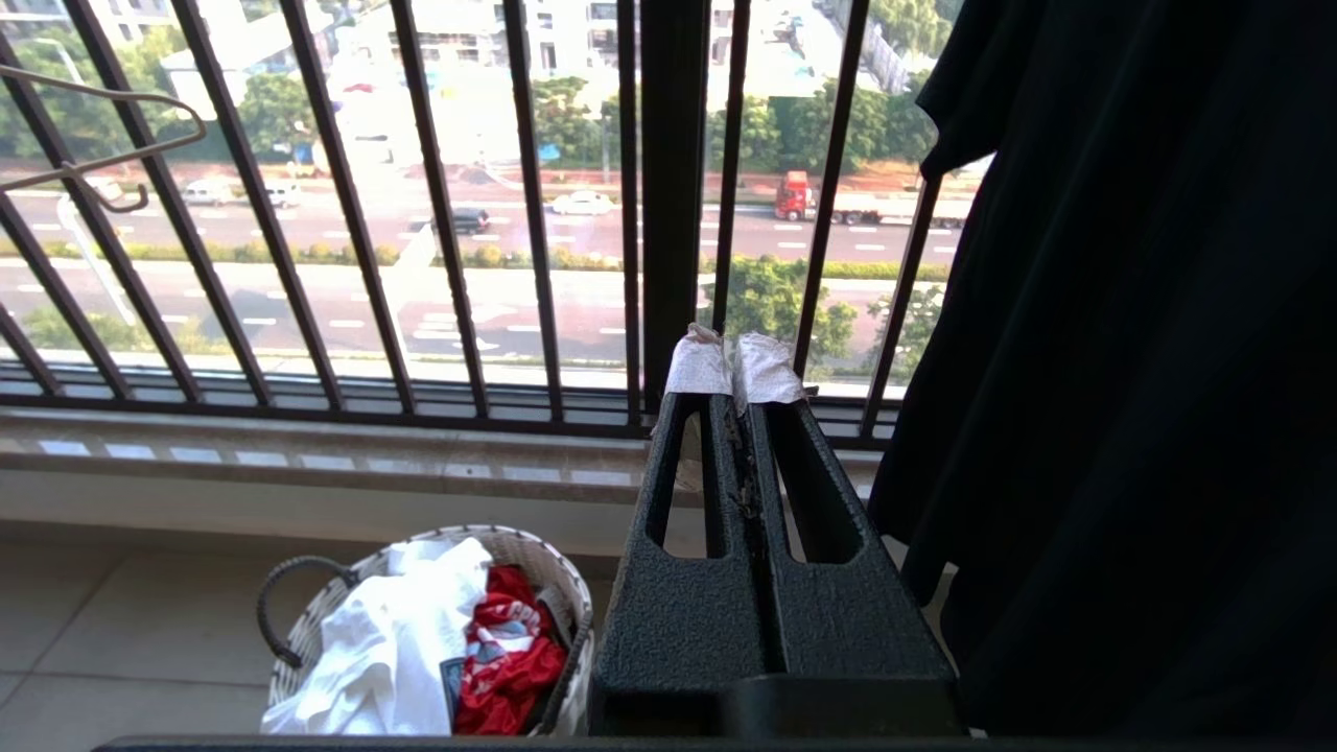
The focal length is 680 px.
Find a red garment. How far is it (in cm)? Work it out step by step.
Location: (513, 664)
Edges: (468, 647), (565, 661)
Apparent size = √((565 − 468)² + (661 − 647)²) = 98 px
Real size ≈ 12.1 cm
Depth = focal length × real size ÷ apparent size = 680 × 12.1 ÷ 98 = 84.0 cm
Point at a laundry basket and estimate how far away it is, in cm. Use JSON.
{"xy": [517, 549], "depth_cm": 100.3}
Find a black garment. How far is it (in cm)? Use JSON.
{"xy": [1107, 468], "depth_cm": 36.8}
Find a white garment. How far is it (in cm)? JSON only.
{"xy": [392, 633], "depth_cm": 80.3}
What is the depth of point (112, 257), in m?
1.07
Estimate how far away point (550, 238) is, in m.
1.02
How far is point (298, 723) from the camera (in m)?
0.74
